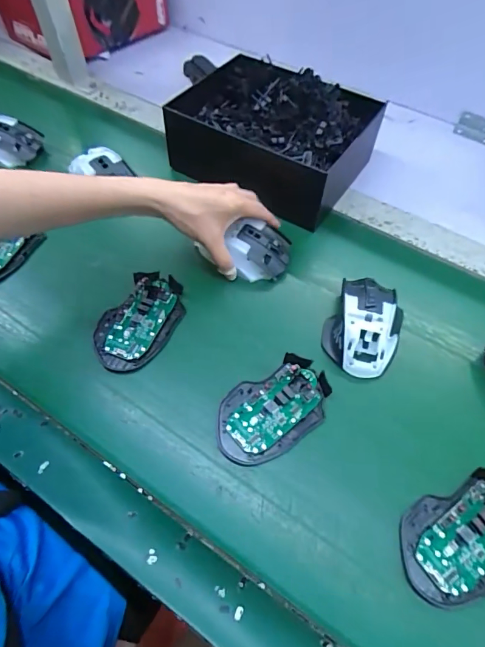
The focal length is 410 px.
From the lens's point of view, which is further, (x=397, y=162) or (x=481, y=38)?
(x=481, y=38)

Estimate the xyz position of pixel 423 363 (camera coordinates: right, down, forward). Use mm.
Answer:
(195, 43, 440)

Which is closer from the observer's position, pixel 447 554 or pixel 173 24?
pixel 447 554

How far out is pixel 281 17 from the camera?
107.2cm

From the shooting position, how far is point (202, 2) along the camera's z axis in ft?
3.69

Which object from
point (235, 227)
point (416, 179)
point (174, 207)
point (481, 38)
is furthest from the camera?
point (481, 38)

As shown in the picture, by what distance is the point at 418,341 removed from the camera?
17.53 inches

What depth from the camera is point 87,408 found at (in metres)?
0.45

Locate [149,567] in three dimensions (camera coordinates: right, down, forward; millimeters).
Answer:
(-72, 189, 321)

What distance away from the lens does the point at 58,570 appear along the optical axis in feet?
1.33

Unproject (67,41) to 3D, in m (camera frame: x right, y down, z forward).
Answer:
(-0.289, -0.466, 0.689)

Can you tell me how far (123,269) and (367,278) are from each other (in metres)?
0.28

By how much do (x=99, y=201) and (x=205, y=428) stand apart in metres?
0.26

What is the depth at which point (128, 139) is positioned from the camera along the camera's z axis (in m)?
0.66

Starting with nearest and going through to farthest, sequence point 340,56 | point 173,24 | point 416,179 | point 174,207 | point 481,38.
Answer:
point 174,207 < point 416,179 < point 481,38 < point 173,24 < point 340,56

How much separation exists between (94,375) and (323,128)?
1.273 feet

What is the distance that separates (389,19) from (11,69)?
30.57 inches

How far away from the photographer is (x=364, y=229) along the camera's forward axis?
20.86 inches

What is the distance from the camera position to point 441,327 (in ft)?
1.46

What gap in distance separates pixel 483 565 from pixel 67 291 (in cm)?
48.2

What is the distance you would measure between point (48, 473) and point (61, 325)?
168mm

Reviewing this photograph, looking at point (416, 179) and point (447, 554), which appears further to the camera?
point (416, 179)

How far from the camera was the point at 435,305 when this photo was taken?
17.88 inches
